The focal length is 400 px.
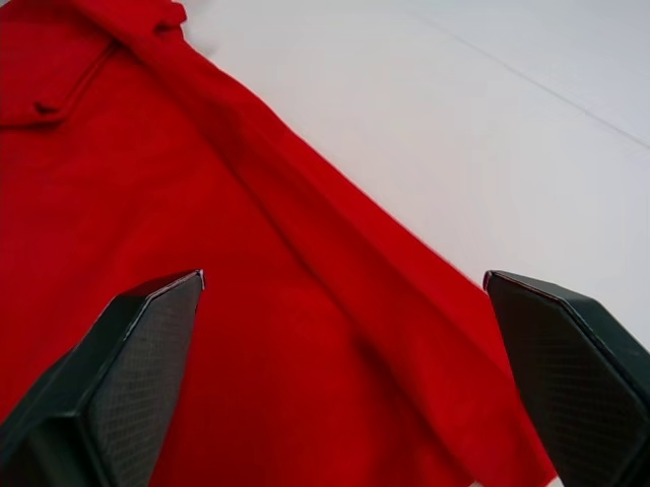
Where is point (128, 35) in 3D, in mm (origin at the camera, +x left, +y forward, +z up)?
(123, 246, 129)

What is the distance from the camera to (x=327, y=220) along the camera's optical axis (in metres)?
0.180

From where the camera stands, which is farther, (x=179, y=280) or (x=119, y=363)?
(x=179, y=280)

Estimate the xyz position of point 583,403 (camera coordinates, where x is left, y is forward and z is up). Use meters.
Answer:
(-0.042, 0.065, -0.027)

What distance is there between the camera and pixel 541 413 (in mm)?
76

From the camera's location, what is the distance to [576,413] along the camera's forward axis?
6.6cm

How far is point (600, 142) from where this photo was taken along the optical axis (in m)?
0.248

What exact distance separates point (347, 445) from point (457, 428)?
0.034m

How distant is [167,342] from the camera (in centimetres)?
7.8

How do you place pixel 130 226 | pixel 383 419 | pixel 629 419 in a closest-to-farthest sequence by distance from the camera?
pixel 629 419
pixel 383 419
pixel 130 226

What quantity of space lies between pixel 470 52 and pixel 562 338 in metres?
0.311

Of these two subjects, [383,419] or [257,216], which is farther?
[257,216]

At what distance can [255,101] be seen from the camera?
0.227 m

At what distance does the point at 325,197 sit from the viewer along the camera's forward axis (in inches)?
7.26

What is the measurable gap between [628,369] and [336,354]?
0.097 metres

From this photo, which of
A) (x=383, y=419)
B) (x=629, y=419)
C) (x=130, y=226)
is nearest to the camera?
(x=629, y=419)

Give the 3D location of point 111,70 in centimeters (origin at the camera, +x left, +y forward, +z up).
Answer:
(13.6, 25.0, 10.8)

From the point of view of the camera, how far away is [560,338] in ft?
0.230

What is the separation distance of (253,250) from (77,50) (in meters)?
0.190

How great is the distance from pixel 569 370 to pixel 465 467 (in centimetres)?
6.4

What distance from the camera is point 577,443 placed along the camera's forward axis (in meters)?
0.066

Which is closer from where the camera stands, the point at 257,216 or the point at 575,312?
the point at 575,312

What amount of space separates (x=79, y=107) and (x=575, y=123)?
0.310 metres
